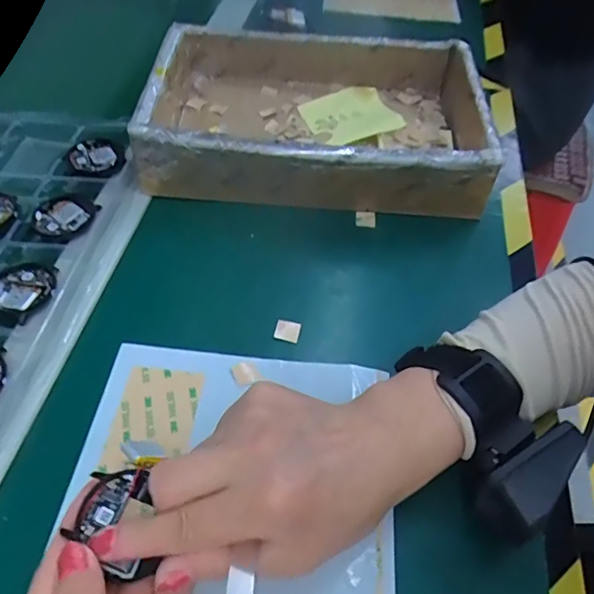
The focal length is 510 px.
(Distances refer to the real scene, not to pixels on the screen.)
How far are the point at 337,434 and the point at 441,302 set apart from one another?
22.0 centimetres

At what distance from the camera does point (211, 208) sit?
399 millimetres

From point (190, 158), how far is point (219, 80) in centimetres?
16.3

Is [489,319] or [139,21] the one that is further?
[139,21]

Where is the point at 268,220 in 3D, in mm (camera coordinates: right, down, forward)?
(-22, -59, 394)

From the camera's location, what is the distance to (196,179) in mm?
387

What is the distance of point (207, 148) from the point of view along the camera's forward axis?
35.9 cm

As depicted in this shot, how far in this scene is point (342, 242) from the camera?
39.4 centimetres

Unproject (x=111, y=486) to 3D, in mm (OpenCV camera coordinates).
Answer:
(-82, 83, 224)

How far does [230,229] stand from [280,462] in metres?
0.23

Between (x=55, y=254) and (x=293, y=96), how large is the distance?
10.14 inches

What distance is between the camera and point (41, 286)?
1.105 feet

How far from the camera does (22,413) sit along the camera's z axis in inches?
11.33

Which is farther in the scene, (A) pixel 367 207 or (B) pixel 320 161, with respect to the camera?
(A) pixel 367 207

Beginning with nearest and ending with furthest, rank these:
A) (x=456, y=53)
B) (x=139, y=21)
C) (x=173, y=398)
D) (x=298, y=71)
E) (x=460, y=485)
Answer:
1. (x=460, y=485)
2. (x=173, y=398)
3. (x=456, y=53)
4. (x=298, y=71)
5. (x=139, y=21)

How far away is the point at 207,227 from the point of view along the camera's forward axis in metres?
0.39

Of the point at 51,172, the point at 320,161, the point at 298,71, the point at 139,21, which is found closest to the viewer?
the point at 320,161

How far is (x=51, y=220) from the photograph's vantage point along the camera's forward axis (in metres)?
0.38

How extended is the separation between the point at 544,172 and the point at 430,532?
87.7 centimetres

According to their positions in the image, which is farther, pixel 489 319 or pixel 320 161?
pixel 320 161

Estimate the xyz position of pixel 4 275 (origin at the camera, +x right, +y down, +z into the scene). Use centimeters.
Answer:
(-19.6, -1.4, 34.1)

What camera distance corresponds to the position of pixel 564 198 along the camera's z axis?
38.49 inches

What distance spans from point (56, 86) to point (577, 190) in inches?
35.84
